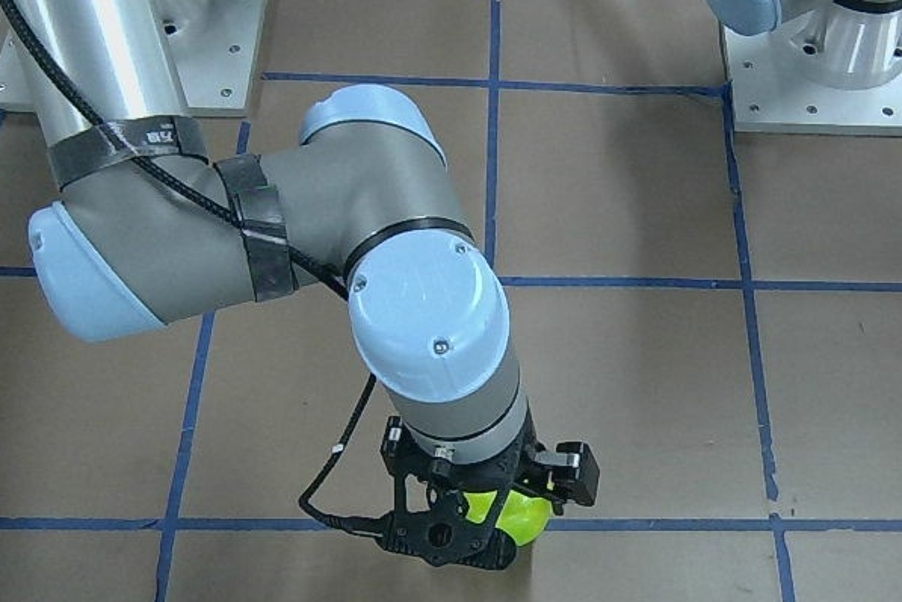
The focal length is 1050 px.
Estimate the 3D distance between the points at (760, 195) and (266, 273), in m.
0.60
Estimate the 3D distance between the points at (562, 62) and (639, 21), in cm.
10.4
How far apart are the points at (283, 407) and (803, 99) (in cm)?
60.6
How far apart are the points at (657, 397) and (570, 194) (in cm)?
23.9
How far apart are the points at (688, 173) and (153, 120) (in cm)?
60.4
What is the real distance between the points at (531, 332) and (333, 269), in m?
0.37
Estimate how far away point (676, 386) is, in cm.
92.6
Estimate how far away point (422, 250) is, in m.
0.52
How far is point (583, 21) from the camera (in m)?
1.14
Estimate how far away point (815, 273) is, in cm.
99.2
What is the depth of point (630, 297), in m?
0.97
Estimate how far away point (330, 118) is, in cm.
58.7
